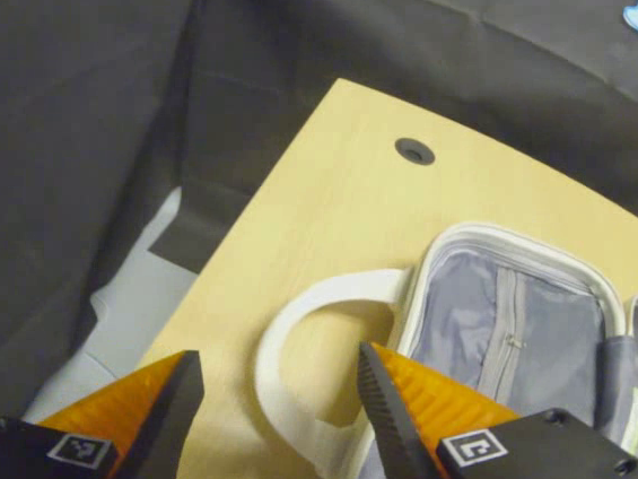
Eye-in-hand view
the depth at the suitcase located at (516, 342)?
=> approx. 27.8cm
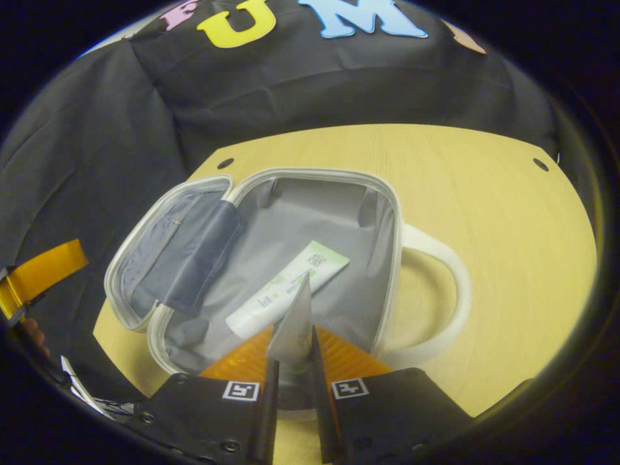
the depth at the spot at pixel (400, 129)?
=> approx. 41.1cm
